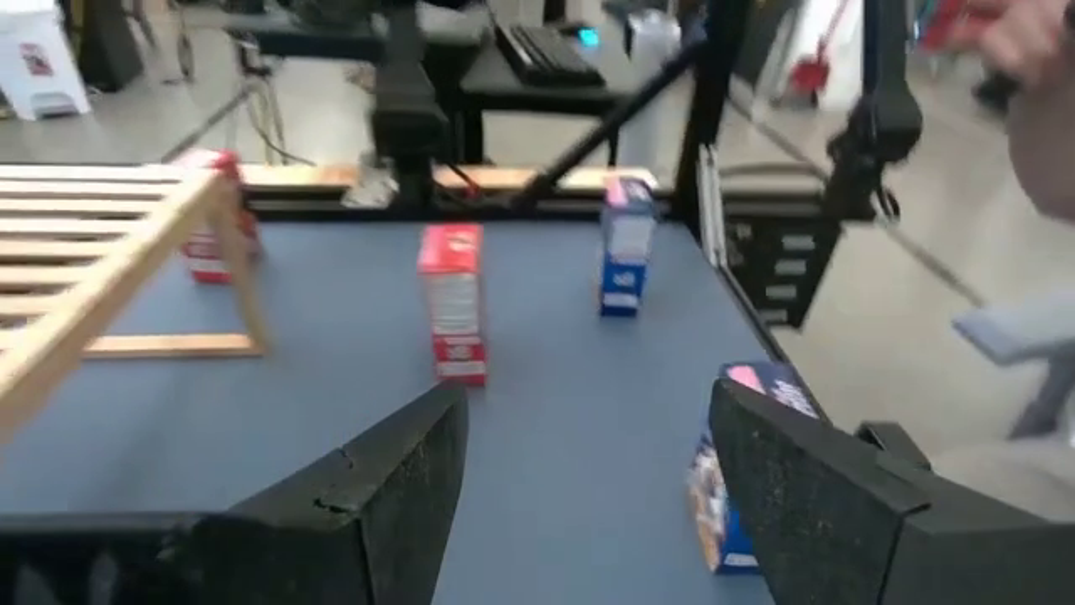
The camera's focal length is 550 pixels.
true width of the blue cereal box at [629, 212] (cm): 4
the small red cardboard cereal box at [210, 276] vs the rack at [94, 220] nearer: rack
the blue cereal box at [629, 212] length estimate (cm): 13
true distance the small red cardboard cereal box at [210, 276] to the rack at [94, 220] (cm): 24
